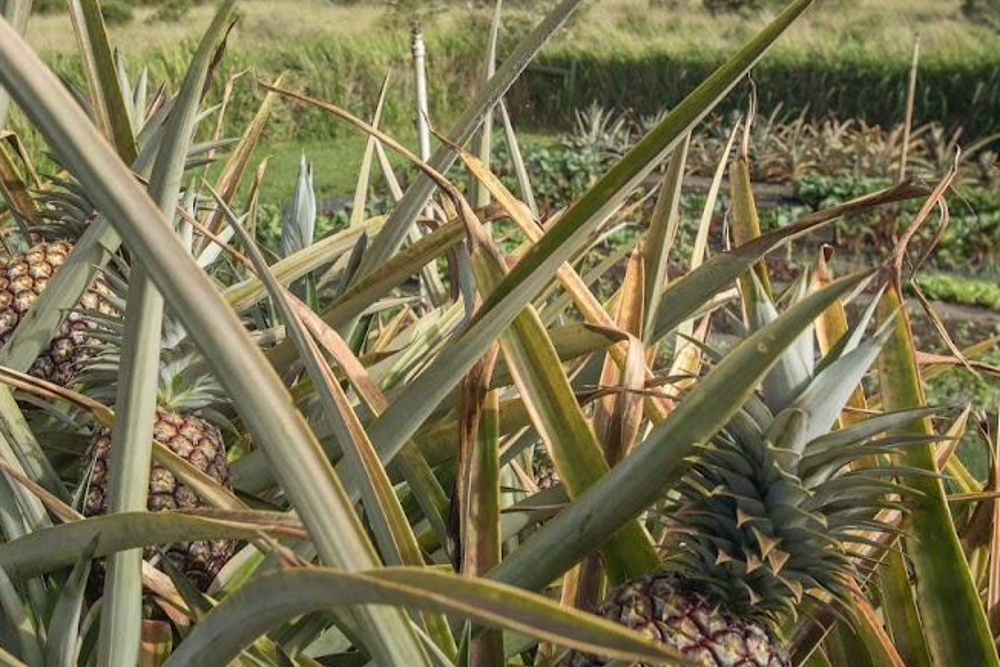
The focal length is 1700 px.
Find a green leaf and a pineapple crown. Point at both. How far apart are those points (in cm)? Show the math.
Green leaf: at (356, 591), depth: about 69.0 cm
Pineapple crown: at (787, 480), depth: about 92.3 cm
Difference across the image: about 23.1 cm
Depth difference = 92.3 - 69.0 = 23.3 cm
Total distance = sqrt(difference across the image^2 + depth difference^2) = sqrt(23.1^2 + 23.3^2) = 32.8 cm
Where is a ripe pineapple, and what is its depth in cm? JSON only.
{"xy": [717, 618], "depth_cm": 91.7}
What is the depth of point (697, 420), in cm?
85.2
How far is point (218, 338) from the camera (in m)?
0.734
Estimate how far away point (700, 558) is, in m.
0.959
